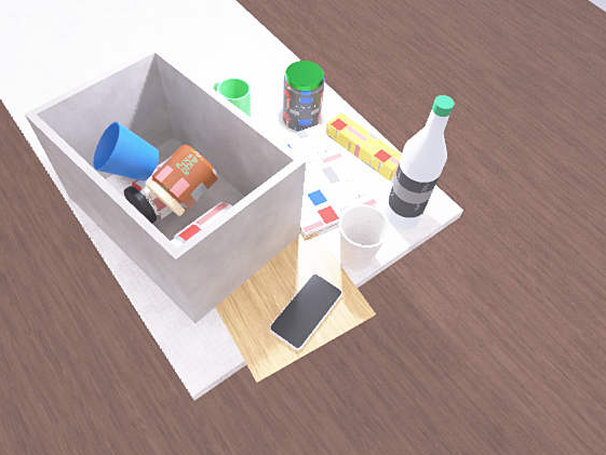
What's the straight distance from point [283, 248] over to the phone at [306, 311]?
0.140 metres

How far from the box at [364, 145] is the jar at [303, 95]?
0.166 metres

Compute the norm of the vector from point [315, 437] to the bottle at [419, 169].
1.020 metres

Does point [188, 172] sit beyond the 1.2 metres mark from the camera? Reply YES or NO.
NO

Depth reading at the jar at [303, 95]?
1.065 metres

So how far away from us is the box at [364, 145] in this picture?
1.095 metres

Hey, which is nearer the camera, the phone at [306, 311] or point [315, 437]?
the phone at [306, 311]

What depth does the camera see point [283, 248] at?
0.978 metres

